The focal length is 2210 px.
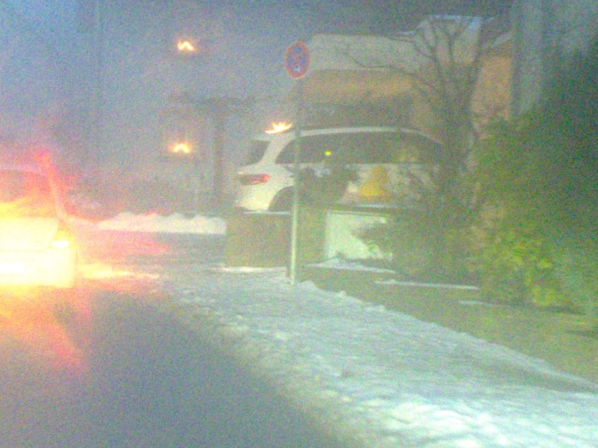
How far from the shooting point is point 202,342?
17801 millimetres

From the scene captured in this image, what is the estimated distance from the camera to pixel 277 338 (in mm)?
17173

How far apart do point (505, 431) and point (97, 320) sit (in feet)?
27.8

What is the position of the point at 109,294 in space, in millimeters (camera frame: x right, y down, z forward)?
(-1696, 629, 19803)

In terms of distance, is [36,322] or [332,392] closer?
[332,392]

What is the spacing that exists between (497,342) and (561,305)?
105 cm

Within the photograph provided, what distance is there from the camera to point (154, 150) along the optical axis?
194ft

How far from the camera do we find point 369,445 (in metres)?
11.7

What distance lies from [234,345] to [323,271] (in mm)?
7899

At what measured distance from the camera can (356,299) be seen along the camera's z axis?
22.2m

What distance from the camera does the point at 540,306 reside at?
18192 mm

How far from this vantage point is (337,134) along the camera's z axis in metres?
25.5

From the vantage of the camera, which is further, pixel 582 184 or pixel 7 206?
pixel 7 206

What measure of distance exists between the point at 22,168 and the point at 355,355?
220 inches

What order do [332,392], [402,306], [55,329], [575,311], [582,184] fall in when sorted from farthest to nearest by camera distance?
[402,306]
[55,329]
[575,311]
[582,184]
[332,392]

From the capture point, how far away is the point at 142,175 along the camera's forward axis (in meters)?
59.2

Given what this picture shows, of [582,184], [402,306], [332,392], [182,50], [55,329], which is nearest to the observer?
[332,392]

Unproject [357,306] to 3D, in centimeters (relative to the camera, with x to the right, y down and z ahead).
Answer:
(57, 78, 2119)

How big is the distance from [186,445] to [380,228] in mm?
13639

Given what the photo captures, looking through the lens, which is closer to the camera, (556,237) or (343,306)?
(556,237)

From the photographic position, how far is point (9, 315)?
19.7 meters

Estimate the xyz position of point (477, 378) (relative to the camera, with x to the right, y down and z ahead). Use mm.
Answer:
(1135, 977, 14156)

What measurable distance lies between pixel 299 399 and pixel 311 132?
35.9 feet
